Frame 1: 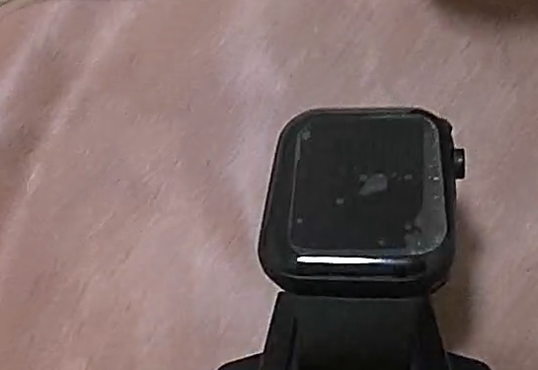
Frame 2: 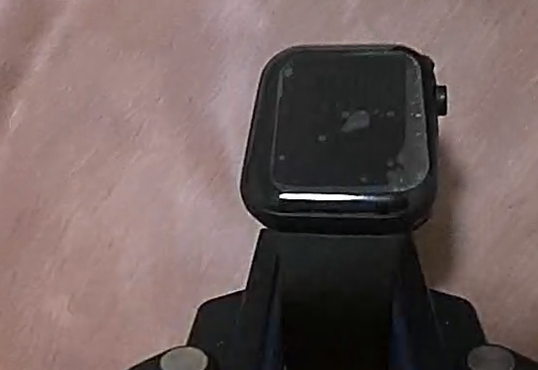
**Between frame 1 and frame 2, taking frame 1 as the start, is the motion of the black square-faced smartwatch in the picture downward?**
no

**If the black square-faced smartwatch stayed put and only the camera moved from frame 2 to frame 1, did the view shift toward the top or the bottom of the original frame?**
the top

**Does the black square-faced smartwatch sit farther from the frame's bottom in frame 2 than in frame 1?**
yes

